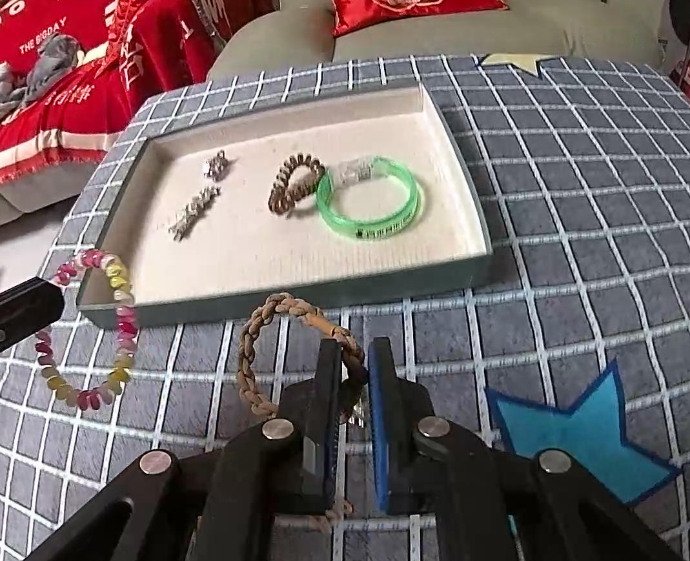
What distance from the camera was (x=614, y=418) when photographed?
0.179 meters

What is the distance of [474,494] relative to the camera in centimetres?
5.6

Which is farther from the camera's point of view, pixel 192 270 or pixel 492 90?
pixel 492 90

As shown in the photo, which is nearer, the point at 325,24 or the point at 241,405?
the point at 241,405

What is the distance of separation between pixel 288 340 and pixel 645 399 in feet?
0.741

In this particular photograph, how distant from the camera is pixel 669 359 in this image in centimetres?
18.7

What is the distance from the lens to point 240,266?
0.282 meters

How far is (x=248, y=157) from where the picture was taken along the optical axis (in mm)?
359

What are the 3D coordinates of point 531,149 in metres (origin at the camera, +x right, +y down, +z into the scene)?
(0.165, -0.113, 0.310)

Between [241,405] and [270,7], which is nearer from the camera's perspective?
[241,405]

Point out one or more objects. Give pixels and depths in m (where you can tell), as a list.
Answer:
- beaded bracelet (123, 320)
- grey checked cloth (619, 212): 0.256 m
- tan braided bracelet (252, 332)
- tray (297, 257): 0.279 m

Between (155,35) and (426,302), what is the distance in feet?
2.951

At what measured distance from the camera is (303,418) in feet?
0.277

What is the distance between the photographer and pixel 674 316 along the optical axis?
0.657 feet

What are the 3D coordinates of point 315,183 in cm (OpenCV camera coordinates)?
(-2.3, -7.5, 30.2)

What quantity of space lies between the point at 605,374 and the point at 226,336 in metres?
0.240

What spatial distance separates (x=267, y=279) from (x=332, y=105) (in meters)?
0.189

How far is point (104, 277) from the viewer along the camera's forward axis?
28.4 centimetres
